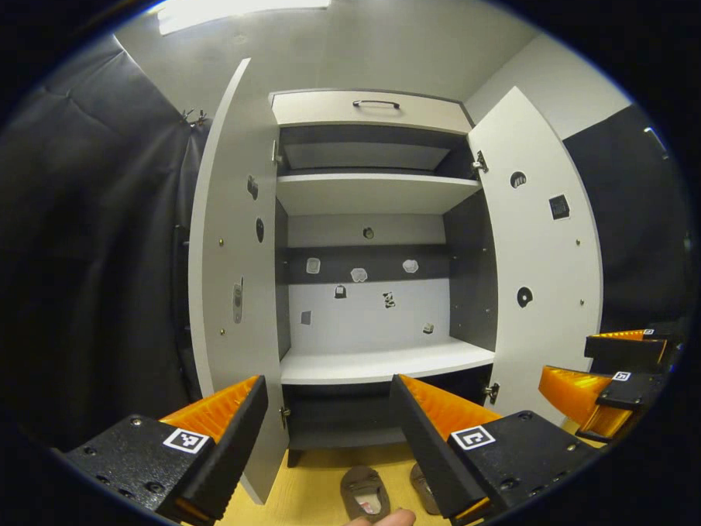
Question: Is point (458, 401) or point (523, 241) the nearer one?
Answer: point (458, 401)

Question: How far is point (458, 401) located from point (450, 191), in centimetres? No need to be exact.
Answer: 57

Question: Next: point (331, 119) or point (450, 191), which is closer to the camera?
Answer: point (331, 119)

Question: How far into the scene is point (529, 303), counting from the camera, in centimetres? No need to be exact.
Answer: 35

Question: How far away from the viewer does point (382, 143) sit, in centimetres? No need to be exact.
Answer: 58

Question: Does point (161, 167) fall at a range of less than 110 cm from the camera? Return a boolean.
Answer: True

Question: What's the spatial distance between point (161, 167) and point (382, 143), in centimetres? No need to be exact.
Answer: 73

